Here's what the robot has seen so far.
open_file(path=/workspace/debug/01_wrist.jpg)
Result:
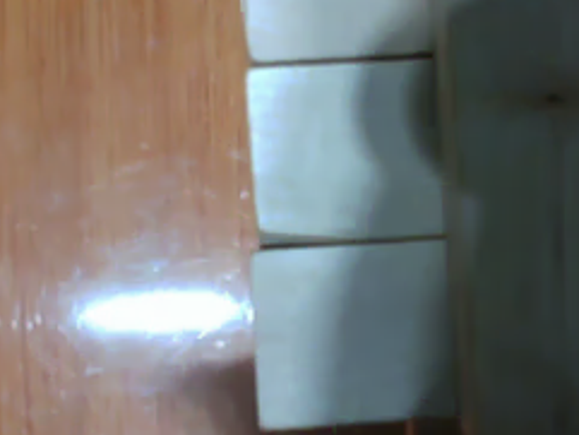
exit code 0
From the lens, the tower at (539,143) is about 5.2 inches away.
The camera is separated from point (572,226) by 5.2 inches.
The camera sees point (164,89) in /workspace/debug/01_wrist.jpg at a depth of 10.2 inches.
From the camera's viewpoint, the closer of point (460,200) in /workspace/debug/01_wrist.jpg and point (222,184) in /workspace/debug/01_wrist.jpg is point (460,200) in /workspace/debug/01_wrist.jpg.
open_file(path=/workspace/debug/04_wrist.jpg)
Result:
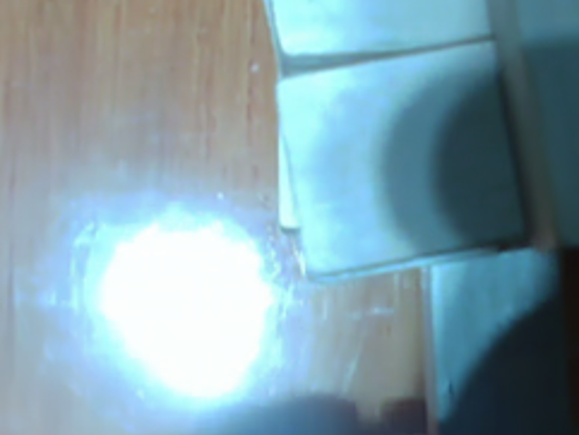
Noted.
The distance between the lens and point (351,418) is 9.6 inches.
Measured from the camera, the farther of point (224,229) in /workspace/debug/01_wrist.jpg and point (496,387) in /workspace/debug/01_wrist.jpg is point (224,229) in /workspace/debug/01_wrist.jpg.
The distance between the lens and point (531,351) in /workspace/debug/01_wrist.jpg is 5.2 inches.
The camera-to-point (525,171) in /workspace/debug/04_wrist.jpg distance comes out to 5.1 inches.
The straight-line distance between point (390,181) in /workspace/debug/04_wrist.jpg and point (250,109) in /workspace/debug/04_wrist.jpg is 4.6 inches.
